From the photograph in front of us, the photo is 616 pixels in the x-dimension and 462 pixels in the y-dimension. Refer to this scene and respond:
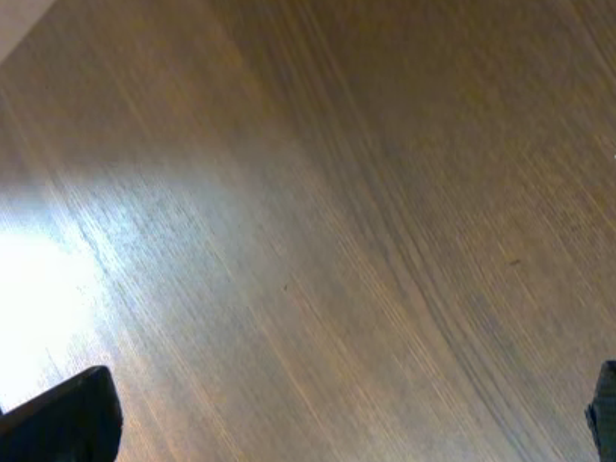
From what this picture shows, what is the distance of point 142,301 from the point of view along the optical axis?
40.1 cm

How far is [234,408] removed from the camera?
0.373m

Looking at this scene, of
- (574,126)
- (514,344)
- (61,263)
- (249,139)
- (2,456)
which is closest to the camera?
(2,456)

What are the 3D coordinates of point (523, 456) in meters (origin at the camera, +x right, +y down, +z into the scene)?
(0.131, 0.138, 0.288)

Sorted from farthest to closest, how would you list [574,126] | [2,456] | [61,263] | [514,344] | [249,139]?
[61,263] → [249,139] → [514,344] → [574,126] → [2,456]

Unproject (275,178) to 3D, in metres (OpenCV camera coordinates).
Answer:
(-0.021, -0.036, 0.344)

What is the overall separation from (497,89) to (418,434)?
0.729 ft

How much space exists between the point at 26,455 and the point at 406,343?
0.263m

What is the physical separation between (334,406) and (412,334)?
3.06 inches

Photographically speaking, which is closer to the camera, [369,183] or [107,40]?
[369,183]

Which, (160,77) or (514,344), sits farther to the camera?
(160,77)

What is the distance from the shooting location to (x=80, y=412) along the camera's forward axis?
3.45 inches

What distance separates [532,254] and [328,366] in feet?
0.505

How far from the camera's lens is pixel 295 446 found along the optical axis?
35.4 cm

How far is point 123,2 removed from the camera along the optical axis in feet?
1.269

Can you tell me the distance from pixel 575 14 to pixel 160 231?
31.8cm

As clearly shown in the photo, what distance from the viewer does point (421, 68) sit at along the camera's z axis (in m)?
0.296

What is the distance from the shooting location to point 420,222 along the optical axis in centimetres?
30.3

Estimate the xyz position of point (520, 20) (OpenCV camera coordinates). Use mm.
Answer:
(124, -123, 270)

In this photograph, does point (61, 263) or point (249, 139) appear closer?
point (249, 139)

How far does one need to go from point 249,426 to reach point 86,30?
1.089 ft

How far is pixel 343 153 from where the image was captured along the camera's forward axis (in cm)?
32.1

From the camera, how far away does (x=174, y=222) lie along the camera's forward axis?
382mm
